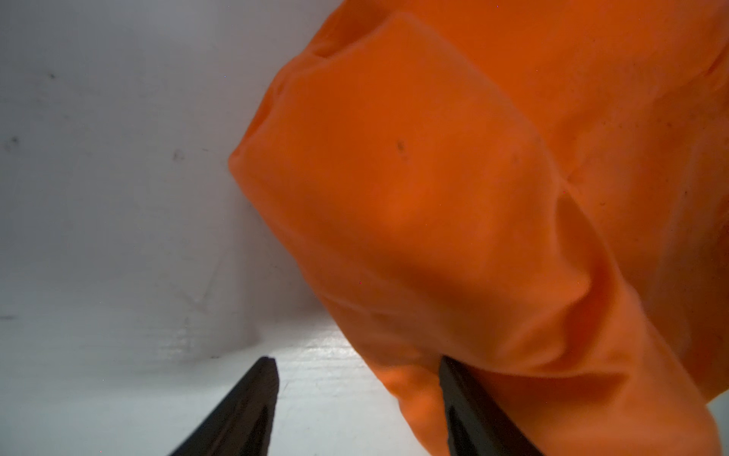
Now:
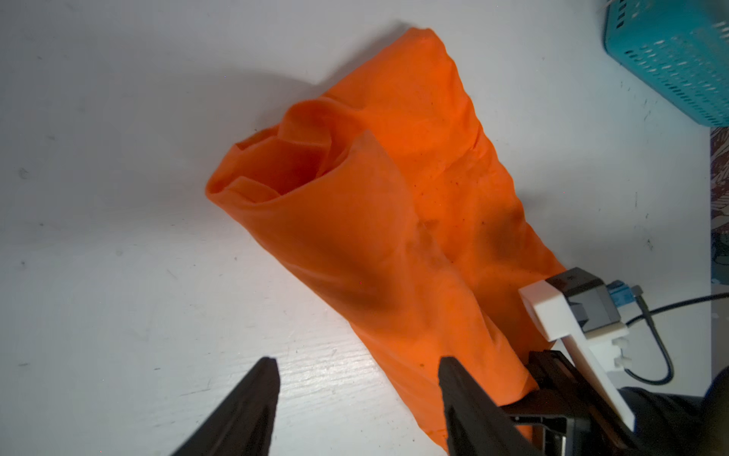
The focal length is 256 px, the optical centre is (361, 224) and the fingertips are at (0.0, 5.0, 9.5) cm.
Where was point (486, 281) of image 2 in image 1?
[671, 306]
